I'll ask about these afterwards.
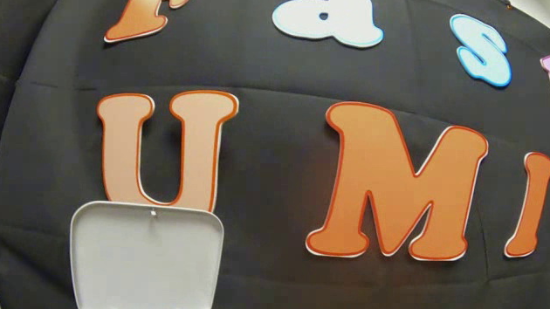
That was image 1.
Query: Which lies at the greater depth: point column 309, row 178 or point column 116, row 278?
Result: point column 309, row 178
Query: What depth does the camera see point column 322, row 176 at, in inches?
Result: 19.4 inches
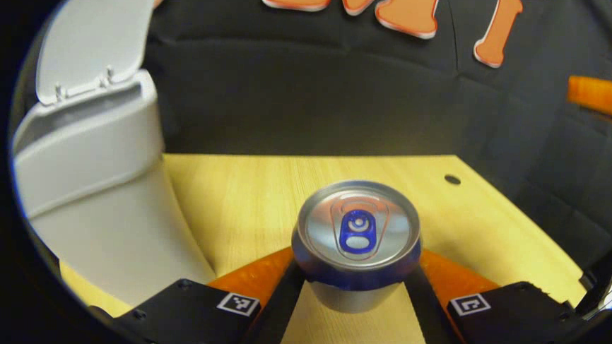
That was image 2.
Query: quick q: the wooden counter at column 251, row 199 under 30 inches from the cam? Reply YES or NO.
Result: YES
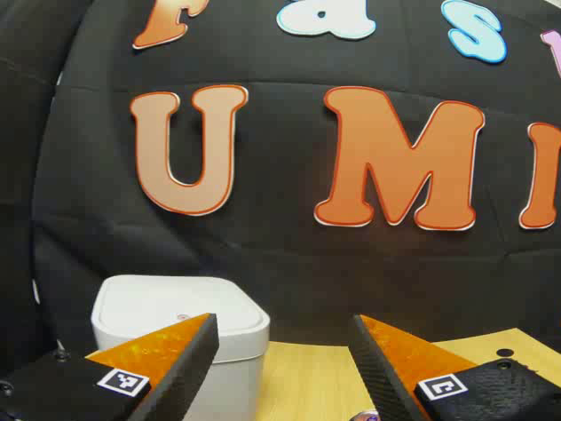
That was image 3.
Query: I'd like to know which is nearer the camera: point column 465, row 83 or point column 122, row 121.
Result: point column 465, row 83
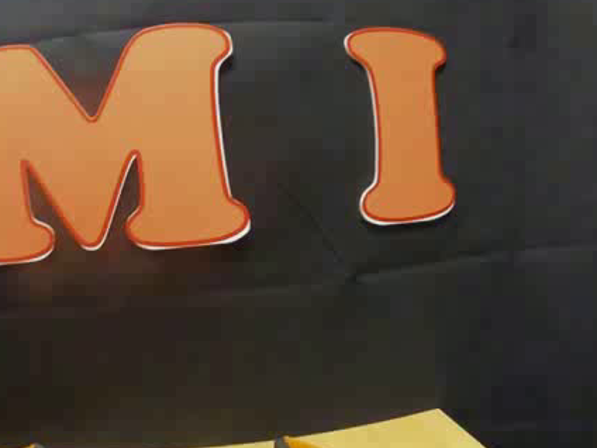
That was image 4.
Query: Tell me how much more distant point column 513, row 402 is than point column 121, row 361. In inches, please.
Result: 8.5 inches
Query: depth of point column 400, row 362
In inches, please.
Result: 27.4 inches
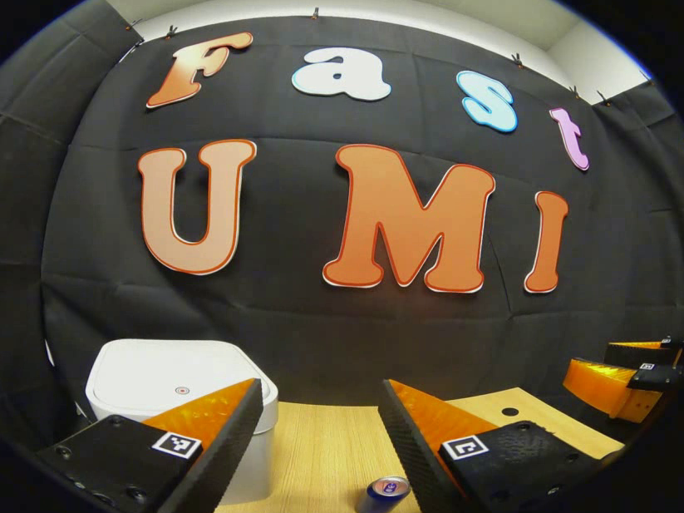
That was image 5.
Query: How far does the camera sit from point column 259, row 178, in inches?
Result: 19.5 inches
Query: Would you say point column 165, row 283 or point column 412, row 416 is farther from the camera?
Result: point column 165, row 283
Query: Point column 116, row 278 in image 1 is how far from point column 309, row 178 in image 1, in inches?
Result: 14.2 inches
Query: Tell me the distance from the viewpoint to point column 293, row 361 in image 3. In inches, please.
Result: 23.3 inches
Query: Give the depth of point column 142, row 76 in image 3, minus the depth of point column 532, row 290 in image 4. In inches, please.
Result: -6.0 inches
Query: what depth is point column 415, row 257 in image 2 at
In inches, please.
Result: 3.7 inches
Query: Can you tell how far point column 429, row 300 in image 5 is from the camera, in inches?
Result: 21.5 inches
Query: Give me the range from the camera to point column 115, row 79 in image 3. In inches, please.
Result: 24.3 inches
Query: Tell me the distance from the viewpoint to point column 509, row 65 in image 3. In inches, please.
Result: 17.3 inches
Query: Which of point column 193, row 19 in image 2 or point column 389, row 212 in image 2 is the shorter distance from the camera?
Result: point column 389, row 212 in image 2
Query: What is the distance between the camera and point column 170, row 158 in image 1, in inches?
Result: 20.5 inches
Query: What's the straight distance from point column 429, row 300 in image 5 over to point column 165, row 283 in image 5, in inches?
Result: 23.3 inches
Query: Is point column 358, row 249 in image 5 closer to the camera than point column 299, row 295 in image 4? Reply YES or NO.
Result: YES
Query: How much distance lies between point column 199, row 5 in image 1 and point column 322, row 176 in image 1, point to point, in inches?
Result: 21.0 inches
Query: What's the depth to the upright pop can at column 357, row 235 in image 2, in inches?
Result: 3.7 inches
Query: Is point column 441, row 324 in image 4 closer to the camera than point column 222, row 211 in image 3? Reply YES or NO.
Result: NO
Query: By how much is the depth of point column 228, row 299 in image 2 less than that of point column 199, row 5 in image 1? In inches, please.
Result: 19.5 inches
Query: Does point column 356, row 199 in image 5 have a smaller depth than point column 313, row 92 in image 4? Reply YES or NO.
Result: YES
